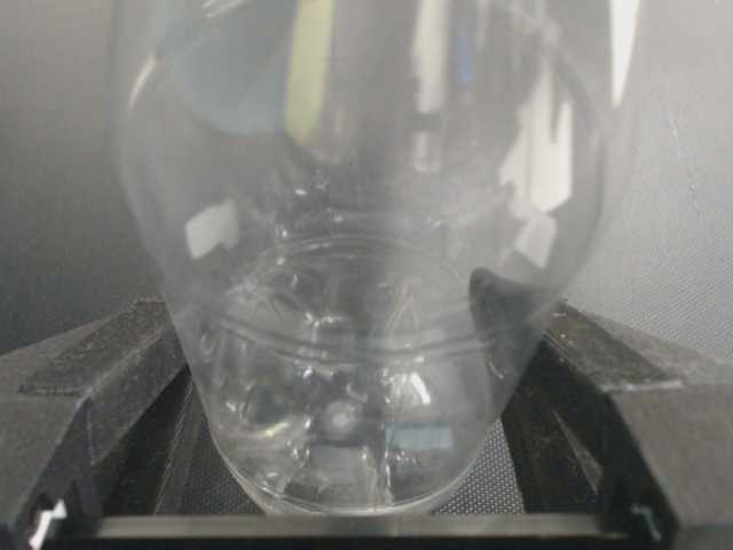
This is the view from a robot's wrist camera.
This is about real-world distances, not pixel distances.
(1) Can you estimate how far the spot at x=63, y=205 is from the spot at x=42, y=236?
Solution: 0.4 inches
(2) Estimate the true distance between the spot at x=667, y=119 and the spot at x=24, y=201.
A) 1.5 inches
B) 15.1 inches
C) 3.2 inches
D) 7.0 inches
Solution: D
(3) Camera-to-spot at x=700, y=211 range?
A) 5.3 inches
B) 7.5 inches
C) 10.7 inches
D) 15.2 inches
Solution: B
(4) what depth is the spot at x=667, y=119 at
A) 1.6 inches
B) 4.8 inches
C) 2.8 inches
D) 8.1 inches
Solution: D
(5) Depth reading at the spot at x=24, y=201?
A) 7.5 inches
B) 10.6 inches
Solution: A
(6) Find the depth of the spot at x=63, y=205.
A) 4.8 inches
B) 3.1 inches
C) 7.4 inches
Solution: C
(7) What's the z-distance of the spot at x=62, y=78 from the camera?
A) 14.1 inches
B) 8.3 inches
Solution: B
